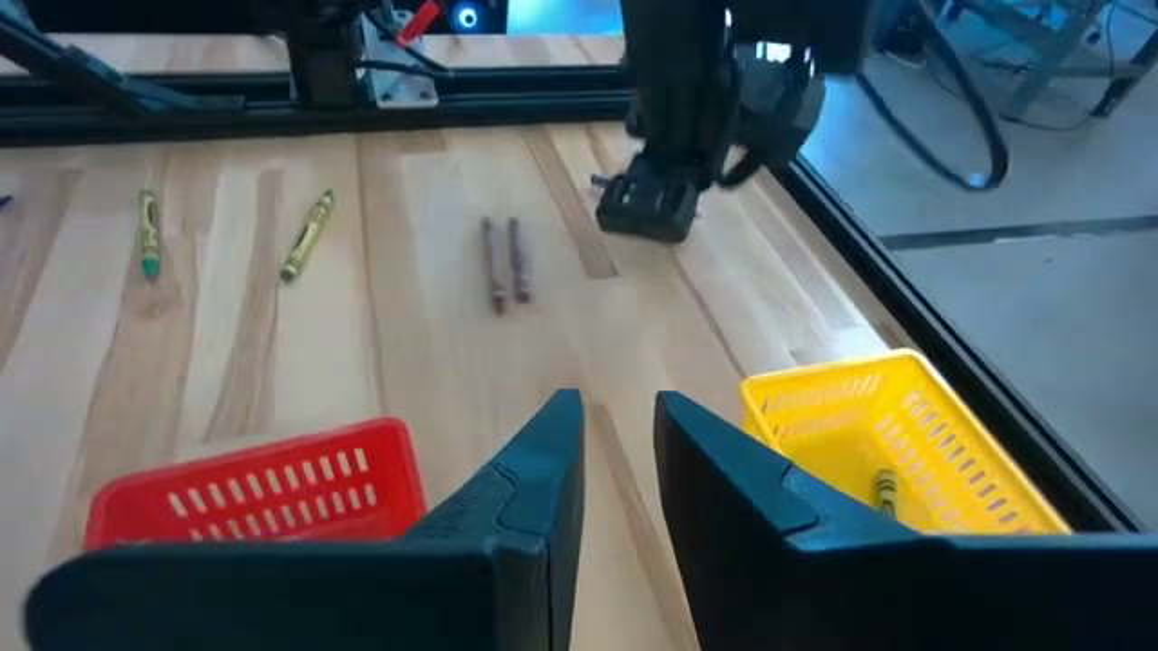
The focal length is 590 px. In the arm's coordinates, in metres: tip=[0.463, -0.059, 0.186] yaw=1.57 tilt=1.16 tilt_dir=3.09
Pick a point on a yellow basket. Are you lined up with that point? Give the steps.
Yellow basket: at (862, 416)
Going straight down, the gripper lands: below the picture
Error right in the picture ≈ 0.169 m
Error up in the picture ≈ 0.134 m
Picture right, in the arm's axes = (cos(yaw), sin(yaw)) = (cos(1.57), sin(1.57)) = (0.001, 1.000)
Picture up, in the arm's axes = (-sin(yaw), cos(yaw)) = (-1.000, 0.001)
Move = error right * picture right + error up * picture up = 0.169 * (0.001, 1.000) + 0.134 * (-1.000, 0.001) = (-0.134, 0.169) m
Goal = tip + move = (0.463, -0.059) + (-0.134, 0.169) = (0.329, 0.110) m
Distance to move = sqrt((-0.134)^2 + 0.169^2) = 0.216 m
Lined up (within 0.02 m)? 0.216 >= 0.02, so no
